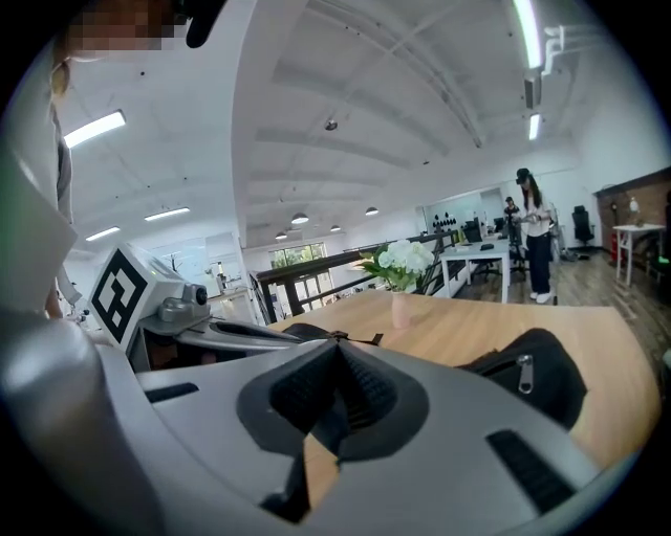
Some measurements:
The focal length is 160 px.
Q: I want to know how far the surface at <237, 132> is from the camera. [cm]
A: About 91.2 cm
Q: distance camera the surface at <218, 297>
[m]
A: About 1.854 m
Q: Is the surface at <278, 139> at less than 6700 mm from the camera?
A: Yes
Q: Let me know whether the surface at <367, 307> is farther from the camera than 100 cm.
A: No
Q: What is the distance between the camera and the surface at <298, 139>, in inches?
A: About 111.6 in
